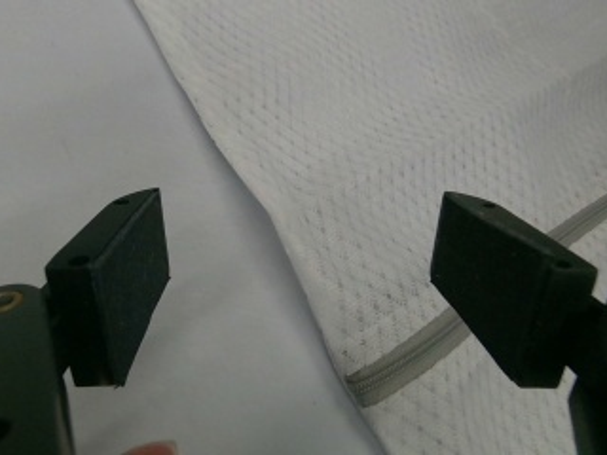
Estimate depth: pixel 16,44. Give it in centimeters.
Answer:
14.7 centimeters.
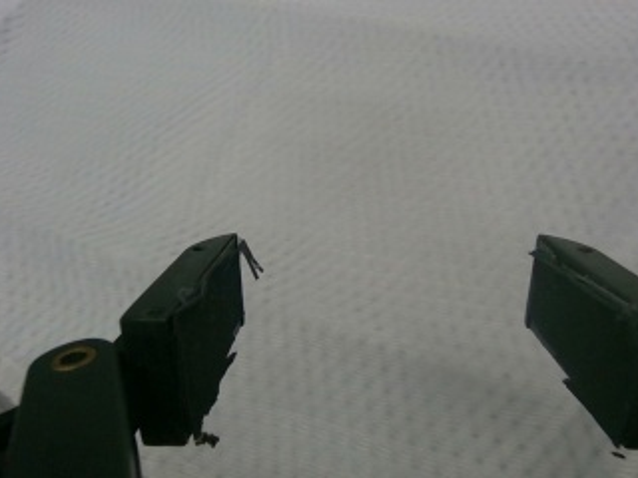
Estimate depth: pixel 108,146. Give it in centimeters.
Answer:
22.4 centimeters.
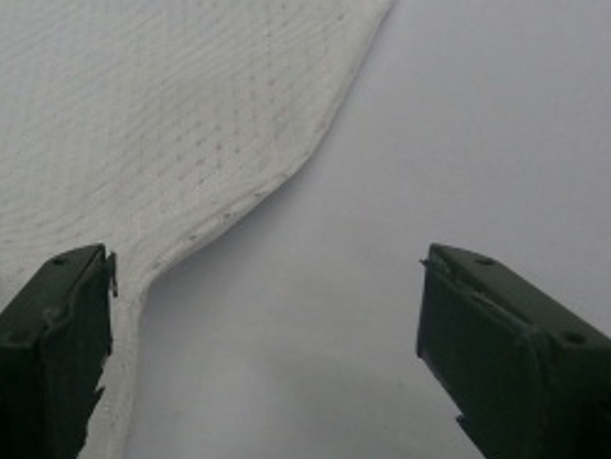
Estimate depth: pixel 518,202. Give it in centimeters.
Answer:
17.9 centimeters.
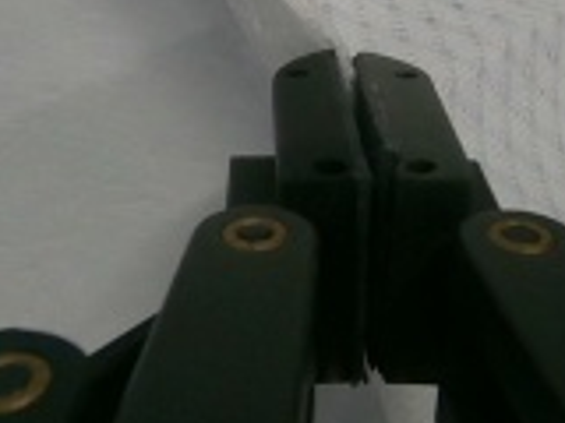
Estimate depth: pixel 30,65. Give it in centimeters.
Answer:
11.3 centimeters.
